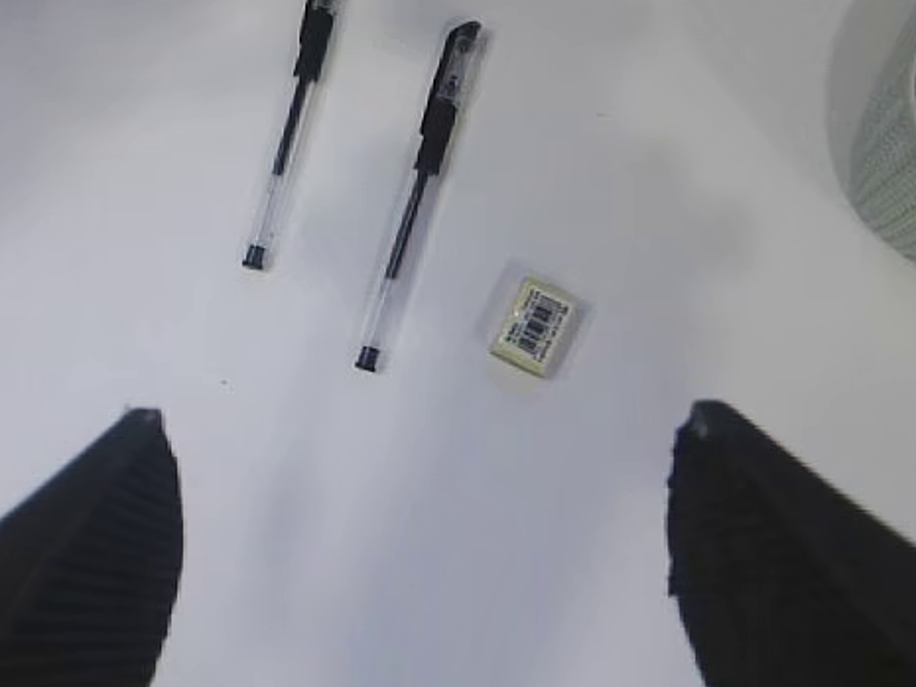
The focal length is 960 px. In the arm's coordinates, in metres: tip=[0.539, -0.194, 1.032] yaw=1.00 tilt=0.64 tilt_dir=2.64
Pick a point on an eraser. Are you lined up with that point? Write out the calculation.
Eraser: pixel (536, 325)
Going straight down, the gripper lands at: (444, 434)
Gap right in the picture ~ 0.035 m
Gap up in the picture ~ 0.039 m
Picture right, in the arm's axes = (cos(yaw), sin(yaw)) = (cos(1.00), sin(1.00)) = (0.540, 0.841)
Picture up, in the arm's axes = (-sin(yaw), cos(yaw)) = (-0.841, 0.540)
Move = gap right * picture right + gap up * picture up = 0.035 * (0.540, 0.841) + 0.039 * (-0.841, 0.540) = (-0.014, 0.050) m
Target = tip + move = (0.539, -0.194) + (-0.014, 0.050) = (0.525, -0.144) m
Distance to move = sqrt((-0.014)**2 + 0.050**2) = 0.052 m
Lined up (within 0.02 m)? 0.052 >= 0.02, so no
